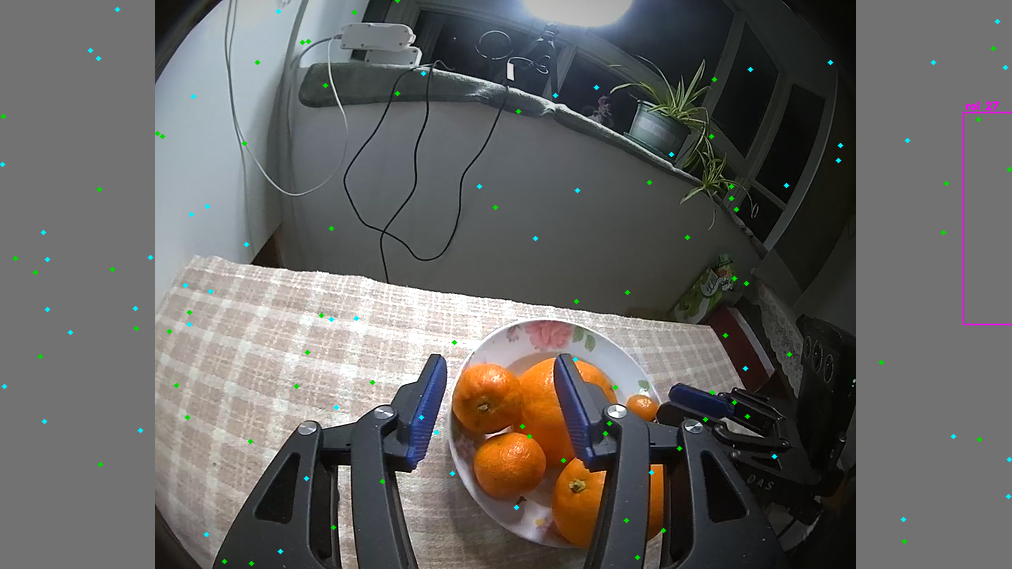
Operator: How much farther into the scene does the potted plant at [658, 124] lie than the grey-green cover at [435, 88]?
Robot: Roughly 5.2 in
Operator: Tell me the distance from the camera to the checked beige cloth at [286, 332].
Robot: Roughly 6.4 in
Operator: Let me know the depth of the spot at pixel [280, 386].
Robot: Roughly 5.3 in
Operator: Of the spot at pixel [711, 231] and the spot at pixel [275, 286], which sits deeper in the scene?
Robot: The spot at pixel [711, 231]
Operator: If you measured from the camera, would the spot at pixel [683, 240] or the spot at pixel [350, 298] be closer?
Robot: The spot at pixel [350, 298]
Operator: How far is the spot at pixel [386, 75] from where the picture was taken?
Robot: Roughly 11.2 in
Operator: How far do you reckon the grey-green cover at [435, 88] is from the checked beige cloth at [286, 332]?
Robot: Roughly 15.0 in
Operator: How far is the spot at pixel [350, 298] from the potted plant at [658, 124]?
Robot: Roughly 26.1 in
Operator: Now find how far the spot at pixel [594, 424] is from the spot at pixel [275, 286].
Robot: Roughly 10.4 in
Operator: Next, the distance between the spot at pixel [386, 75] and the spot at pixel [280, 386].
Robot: Roughly 16.7 in
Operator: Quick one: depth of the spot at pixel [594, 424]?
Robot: Roughly 2.8 in
